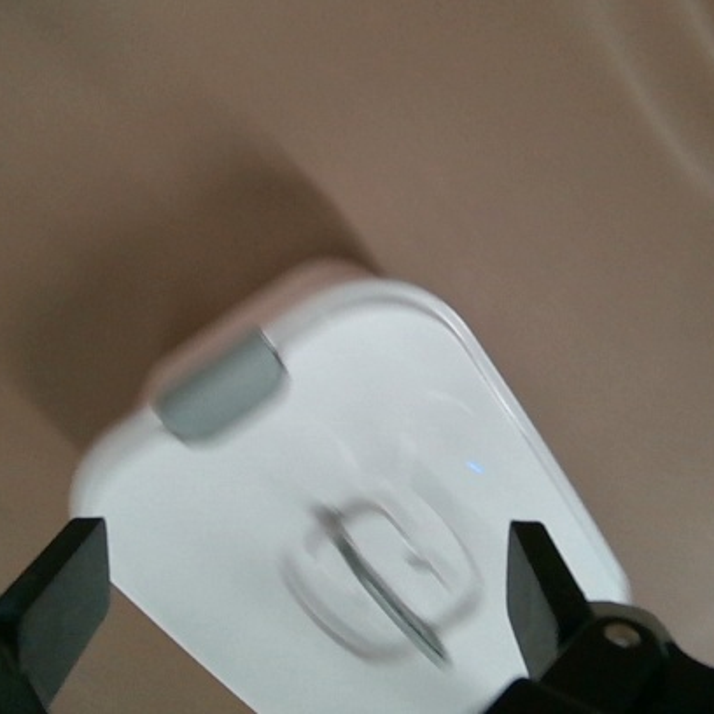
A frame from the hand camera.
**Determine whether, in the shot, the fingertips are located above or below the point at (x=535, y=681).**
The fingertips appear above the point at (x=535, y=681) in the shot.

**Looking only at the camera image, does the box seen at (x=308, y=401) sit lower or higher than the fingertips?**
The box seen at (x=308, y=401) is higher in the camera image.

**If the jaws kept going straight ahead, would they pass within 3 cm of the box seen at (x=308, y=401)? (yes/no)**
Yes.

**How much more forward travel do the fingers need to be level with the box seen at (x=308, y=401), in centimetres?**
It's 18.3 cm.

